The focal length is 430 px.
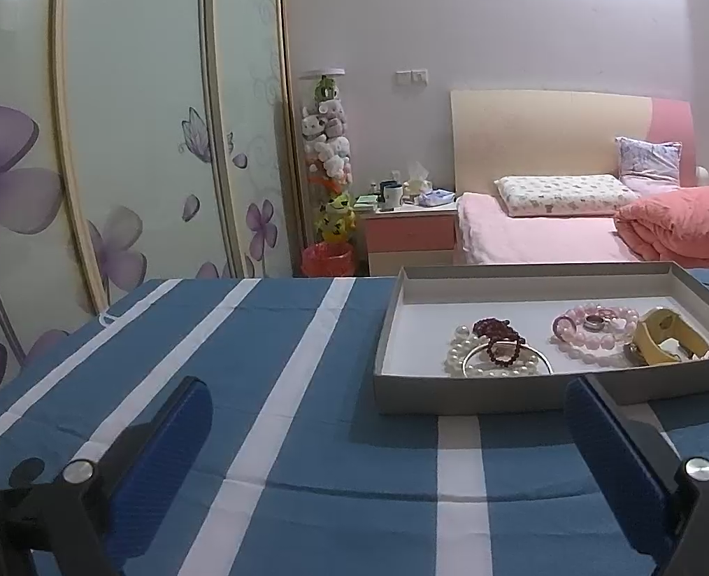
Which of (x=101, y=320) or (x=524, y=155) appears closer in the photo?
(x=101, y=320)

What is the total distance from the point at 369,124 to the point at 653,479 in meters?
2.340

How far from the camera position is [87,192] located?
87.8 cm

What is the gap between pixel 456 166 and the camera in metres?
2.146

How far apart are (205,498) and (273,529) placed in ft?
0.168

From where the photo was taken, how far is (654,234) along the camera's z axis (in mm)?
1145

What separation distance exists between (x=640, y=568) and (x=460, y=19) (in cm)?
238.9

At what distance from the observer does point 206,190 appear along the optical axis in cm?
147.7

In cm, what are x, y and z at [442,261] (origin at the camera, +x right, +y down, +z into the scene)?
(42.5, -12.8, 205.7)

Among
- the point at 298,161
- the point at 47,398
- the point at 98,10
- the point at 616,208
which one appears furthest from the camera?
the point at 298,161

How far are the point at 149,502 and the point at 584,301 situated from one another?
0.443m

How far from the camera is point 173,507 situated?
0.223 meters

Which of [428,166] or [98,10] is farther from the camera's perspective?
[428,166]

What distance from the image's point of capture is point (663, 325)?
29.5 cm

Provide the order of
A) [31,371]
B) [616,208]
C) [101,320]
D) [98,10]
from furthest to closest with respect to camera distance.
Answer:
1. [616,208]
2. [98,10]
3. [101,320]
4. [31,371]

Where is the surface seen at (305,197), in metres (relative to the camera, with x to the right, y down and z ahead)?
(-0.290, -0.520, 2.450)

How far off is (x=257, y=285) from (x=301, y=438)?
1.005 ft

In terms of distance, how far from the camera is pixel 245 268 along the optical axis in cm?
171.5

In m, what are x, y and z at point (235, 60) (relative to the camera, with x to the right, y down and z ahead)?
(-0.522, -0.945, 1.585)

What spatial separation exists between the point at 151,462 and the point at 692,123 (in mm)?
2756

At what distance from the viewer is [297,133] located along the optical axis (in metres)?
2.268

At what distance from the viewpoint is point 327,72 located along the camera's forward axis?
1.987 meters

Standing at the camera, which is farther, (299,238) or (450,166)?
(299,238)
